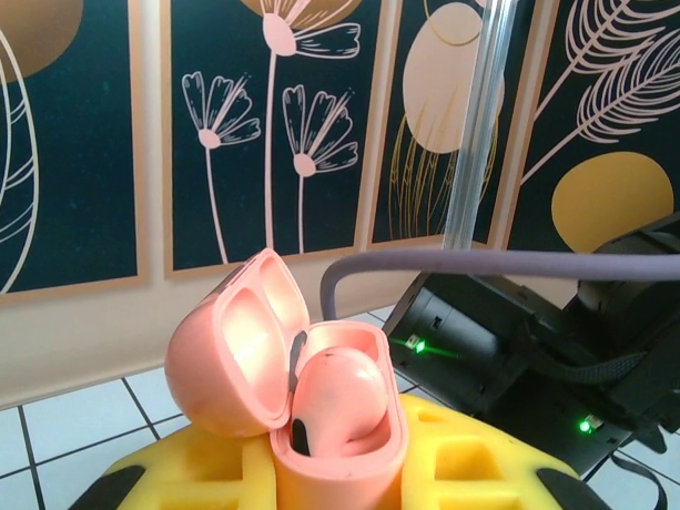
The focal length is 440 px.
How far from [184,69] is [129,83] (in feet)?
0.211

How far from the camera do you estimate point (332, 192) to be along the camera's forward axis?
68.3 cm

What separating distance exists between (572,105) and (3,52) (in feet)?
2.534

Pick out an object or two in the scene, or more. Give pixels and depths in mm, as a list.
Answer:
- coral-pink charging case (338,461): 61 mm

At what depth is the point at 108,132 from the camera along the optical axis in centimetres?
46.1

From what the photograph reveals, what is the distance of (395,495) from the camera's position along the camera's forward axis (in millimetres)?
62

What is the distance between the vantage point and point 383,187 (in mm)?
755

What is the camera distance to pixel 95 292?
498mm

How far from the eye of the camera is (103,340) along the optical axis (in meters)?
0.518

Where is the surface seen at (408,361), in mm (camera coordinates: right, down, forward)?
(34, 52, 215)

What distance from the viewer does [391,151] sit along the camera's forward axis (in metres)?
0.741

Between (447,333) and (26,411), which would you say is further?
(26,411)

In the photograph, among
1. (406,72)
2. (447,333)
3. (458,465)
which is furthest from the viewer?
(406,72)

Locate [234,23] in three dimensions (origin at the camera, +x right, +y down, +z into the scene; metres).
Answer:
(-0.124, -0.273, 0.514)

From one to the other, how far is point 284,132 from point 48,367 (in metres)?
0.405

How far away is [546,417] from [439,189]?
2.256 feet

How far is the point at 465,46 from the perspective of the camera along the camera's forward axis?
0.784 metres
